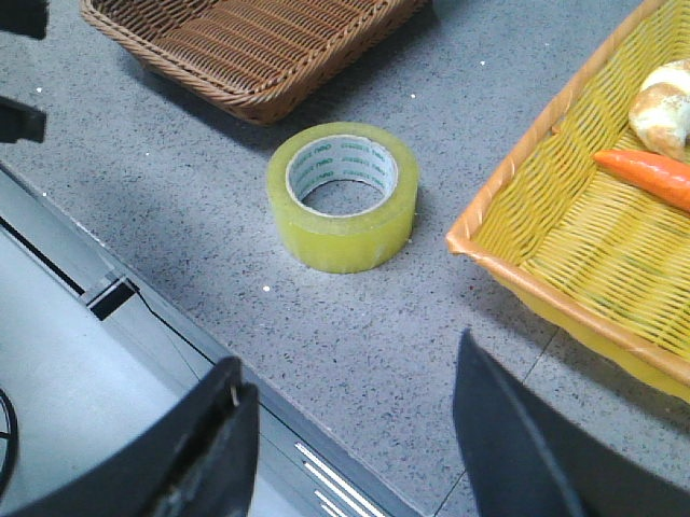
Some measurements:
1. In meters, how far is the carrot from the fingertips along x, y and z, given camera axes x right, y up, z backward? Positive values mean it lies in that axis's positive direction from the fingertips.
(0.228, 0.083, -0.271)
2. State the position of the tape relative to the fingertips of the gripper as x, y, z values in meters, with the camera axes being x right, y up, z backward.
(-0.007, 0.106, -0.300)
